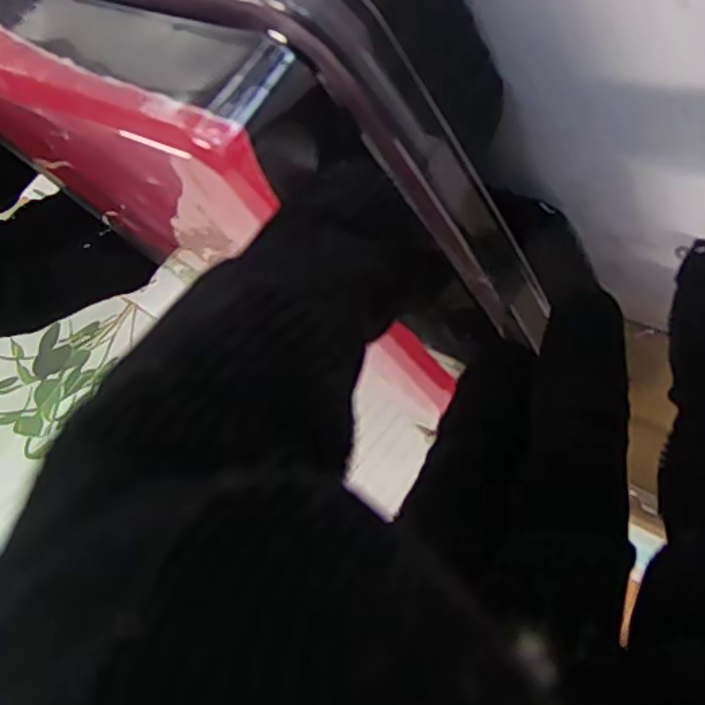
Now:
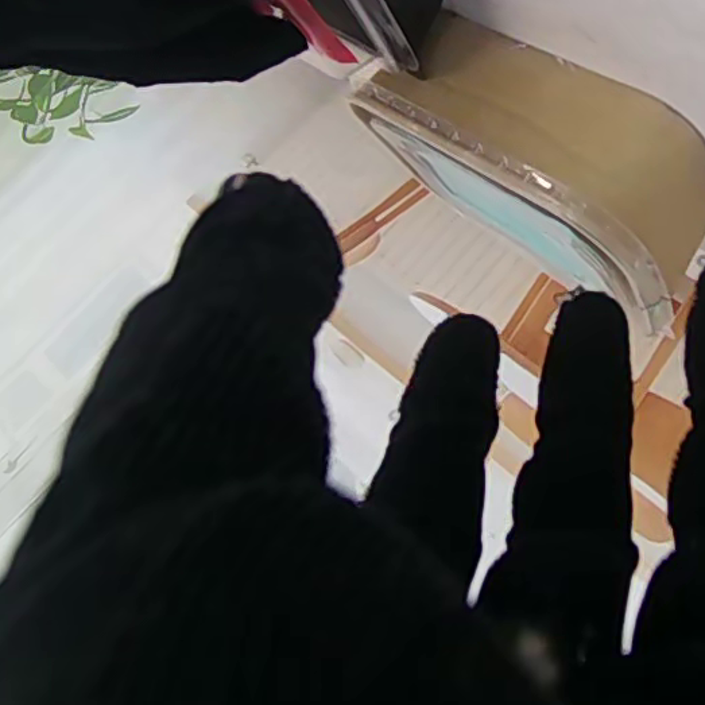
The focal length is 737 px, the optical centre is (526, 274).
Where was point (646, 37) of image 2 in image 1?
out of view
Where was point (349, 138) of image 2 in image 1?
[385, 412]
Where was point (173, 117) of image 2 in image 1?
hidden
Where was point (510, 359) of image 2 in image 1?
hidden
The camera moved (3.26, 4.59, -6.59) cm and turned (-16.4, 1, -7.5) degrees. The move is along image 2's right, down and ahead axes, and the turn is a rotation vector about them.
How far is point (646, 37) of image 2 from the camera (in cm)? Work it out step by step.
In image 1: out of view, so can't triangulate
Depth ≈ 23.0 cm
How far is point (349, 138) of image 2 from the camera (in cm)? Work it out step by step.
In image 1: (385, 412)
Lens distortion: small
Without the rotation = (385, 412) rotated by (16.4, -1, 7.5) degrees = (370, 180)
Disparity in y = 180 - 138 = 42 px
Pixels from centre = 180 - 274 = -94 px
Depth = (focal length * move down - pixels from centre * move ahead) / disparity = (737 * 4.59 - (-94) * (-6.59)) / 42 = (3382.83 - 619.46) / 42 = 2763.37 / 42 = 65.8 cm
